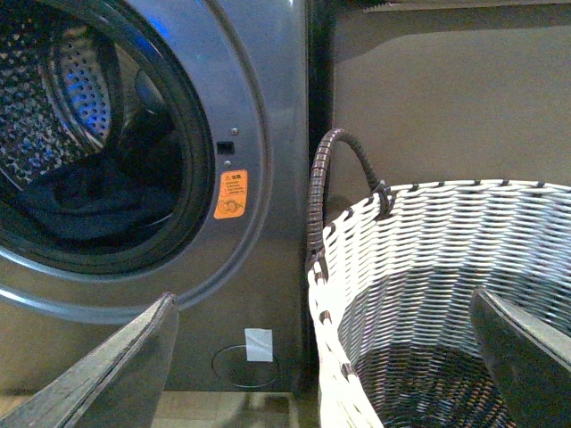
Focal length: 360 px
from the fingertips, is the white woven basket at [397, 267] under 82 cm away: Yes
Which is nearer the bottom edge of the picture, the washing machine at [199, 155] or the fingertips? The fingertips
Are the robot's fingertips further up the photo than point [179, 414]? Yes
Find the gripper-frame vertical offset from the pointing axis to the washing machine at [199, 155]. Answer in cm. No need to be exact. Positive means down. 6
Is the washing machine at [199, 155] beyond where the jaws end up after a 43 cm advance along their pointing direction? No
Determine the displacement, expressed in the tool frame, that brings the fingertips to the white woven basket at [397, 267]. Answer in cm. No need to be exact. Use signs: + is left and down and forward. -13, 20, 28
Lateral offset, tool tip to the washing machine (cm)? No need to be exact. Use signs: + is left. 10
